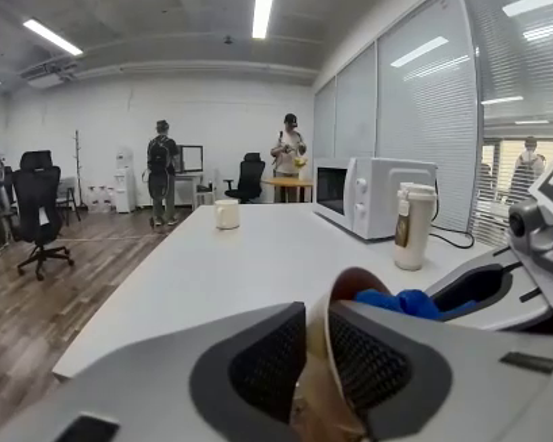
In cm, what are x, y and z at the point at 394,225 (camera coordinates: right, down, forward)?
(35.2, 1.8, 55.5)

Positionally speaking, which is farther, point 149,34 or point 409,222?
point 149,34

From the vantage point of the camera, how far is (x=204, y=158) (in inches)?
136.69

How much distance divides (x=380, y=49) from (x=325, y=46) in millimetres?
1766

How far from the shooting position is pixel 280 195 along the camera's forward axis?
106.78 inches

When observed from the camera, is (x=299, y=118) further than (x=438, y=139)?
Yes

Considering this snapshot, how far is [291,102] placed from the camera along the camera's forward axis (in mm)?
3501

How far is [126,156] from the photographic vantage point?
127.76 inches

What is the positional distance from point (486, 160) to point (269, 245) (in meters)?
1.287

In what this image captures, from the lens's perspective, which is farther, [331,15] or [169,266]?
[331,15]

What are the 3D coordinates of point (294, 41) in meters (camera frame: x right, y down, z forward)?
(0.211, -2.988, 2.655)

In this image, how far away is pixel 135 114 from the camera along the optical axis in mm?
3102

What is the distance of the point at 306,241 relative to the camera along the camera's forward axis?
1.955 ft

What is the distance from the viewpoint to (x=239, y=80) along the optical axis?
325.0 cm

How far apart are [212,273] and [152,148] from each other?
9.460ft

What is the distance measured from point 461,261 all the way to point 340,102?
2.839m

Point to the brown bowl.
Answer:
[335,434]

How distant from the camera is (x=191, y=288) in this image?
37.5 centimetres
